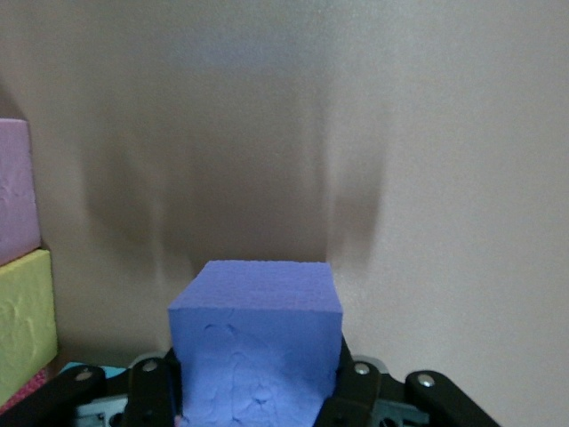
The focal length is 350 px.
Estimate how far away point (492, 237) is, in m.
0.17
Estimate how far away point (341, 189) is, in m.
0.17
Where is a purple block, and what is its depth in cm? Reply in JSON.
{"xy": [255, 342], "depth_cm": 11.4}
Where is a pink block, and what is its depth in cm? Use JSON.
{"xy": [17, 191], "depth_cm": 15.9}
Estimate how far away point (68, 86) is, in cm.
15.7
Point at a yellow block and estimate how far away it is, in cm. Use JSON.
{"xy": [27, 324], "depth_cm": 16.7}
